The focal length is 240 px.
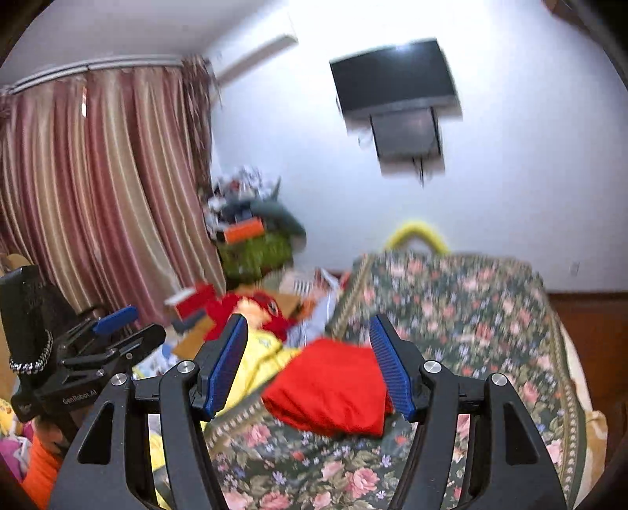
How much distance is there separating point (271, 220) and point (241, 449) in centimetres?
156.2

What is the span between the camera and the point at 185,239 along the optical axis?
5.737 ft

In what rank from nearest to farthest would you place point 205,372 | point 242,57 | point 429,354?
point 205,372
point 429,354
point 242,57

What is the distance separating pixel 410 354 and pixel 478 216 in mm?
1551

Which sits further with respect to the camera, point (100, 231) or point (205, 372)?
point (100, 231)

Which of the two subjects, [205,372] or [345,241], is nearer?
[205,372]

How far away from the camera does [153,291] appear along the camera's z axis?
1.513 metres

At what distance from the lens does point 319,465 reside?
0.308 meters

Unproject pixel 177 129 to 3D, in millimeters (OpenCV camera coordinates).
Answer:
(-1113, -1133, 1671)

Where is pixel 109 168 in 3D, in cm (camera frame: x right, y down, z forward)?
(-140.1, -65.0, 121.2)

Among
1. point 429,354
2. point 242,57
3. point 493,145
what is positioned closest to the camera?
point 429,354

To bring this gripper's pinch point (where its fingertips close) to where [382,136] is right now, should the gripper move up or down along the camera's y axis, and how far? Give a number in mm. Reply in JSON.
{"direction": "up", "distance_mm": 775}

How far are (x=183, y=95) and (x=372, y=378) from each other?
8.151 ft

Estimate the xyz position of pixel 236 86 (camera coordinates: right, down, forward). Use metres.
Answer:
(-0.617, -1.546, 1.696)

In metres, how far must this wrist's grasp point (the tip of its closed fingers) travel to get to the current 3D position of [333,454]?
0.363

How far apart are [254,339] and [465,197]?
1390mm

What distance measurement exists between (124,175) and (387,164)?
1858 millimetres

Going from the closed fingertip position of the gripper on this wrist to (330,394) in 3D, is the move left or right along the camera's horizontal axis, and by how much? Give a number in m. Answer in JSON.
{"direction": "right", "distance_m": 0.045}

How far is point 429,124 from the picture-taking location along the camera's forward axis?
1.090m

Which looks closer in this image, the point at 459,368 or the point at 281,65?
the point at 459,368

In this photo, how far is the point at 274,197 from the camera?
1.915 m

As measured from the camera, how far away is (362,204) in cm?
160.6

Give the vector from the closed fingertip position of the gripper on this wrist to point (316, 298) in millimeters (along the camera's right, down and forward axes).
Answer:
(47, 150, 1024)

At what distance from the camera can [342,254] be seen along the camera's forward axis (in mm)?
1856

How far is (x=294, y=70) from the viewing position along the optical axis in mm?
1403

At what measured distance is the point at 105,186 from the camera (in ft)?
3.990

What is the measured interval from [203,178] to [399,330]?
6.656 ft
